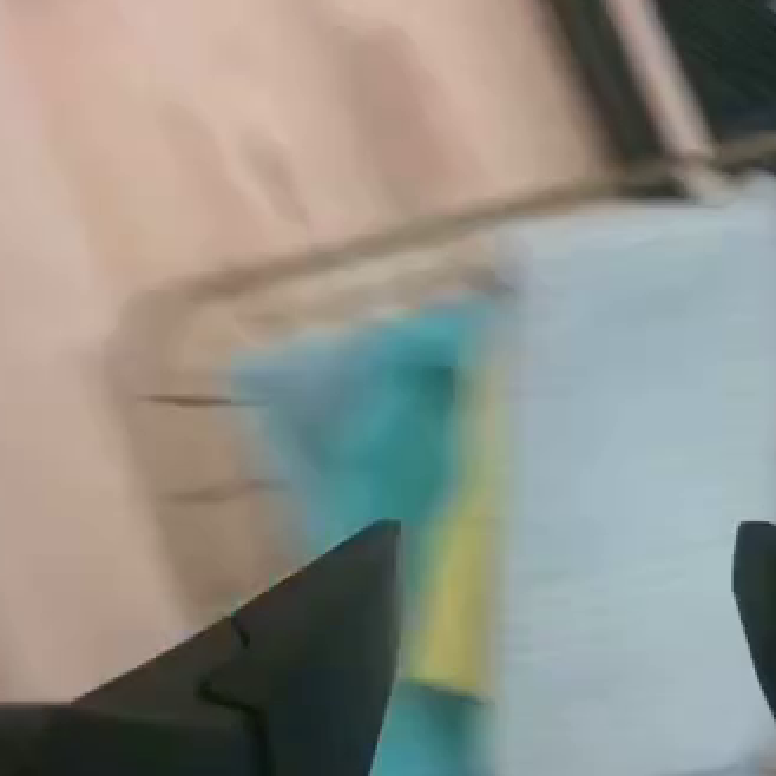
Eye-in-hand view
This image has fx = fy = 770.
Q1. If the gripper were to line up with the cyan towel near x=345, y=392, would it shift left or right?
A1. Should be left.

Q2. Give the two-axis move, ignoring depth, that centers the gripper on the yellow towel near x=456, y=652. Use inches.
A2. The move is 1.0 inches to the left and 4.2 inches down.

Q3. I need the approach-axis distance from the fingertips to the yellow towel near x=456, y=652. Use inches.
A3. That'd be 4.4 inches.

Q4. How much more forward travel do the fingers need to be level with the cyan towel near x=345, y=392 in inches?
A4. 5.8 inches more.

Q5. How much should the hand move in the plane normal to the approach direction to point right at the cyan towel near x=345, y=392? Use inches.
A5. The sideways and vertical offset from the gripper's axis to the cyan towel near x=345, y=392 is 2.5 inches to the left and 1.0 inches down.

